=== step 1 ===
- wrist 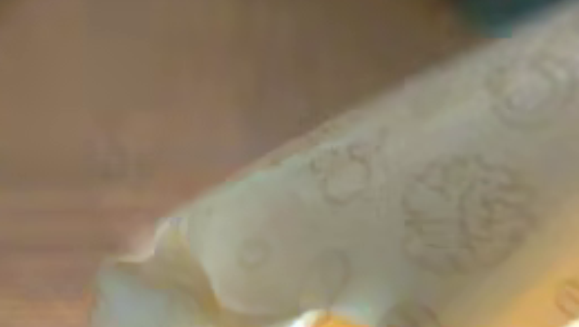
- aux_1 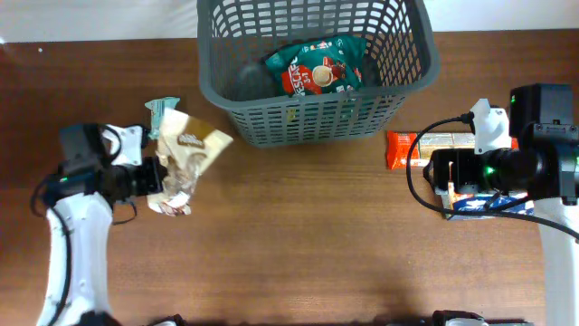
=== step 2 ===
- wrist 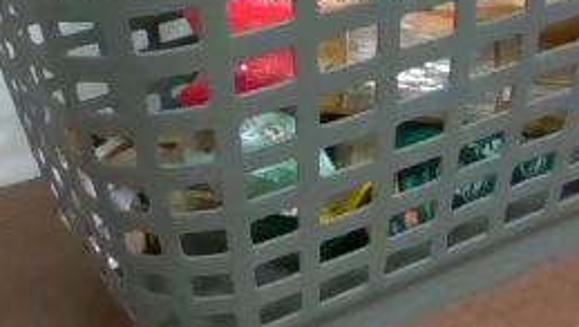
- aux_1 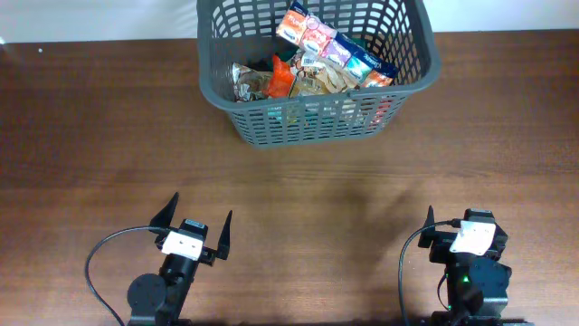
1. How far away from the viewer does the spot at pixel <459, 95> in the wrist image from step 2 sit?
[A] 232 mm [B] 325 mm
[B] 325 mm
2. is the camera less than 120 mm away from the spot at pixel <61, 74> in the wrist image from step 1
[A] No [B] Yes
[A] No
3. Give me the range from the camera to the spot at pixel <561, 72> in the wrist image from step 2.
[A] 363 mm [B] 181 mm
[A] 363 mm
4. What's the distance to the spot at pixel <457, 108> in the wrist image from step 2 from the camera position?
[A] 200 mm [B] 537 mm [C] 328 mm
[C] 328 mm
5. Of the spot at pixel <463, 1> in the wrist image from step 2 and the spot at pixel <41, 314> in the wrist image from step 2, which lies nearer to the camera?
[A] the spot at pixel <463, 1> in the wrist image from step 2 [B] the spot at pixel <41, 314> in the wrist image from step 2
[A] the spot at pixel <463, 1> in the wrist image from step 2
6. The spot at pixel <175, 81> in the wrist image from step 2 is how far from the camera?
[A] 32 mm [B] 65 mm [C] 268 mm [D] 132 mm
[C] 268 mm
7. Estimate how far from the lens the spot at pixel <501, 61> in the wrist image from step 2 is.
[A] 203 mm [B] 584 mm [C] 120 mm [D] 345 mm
[D] 345 mm
